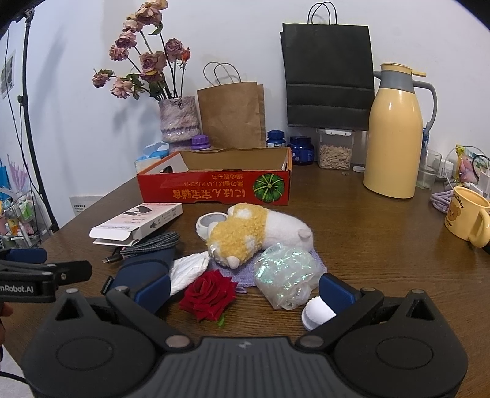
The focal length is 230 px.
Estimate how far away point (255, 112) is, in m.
0.64
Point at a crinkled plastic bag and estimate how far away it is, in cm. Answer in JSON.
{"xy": [288, 274], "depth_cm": 20.3}
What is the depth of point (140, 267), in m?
0.24
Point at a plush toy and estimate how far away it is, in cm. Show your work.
Position in the image: (250, 228)
Opposite edges: (206, 243), (300, 220)
Apparent size = √((300 - 206)² + (243 - 220)²) = 97 px
Physical size ≈ 12.2 cm
Depth = focal length · physical size / apparent size = 230 · 12.2 / 97 = 28.9 cm
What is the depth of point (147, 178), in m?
0.45
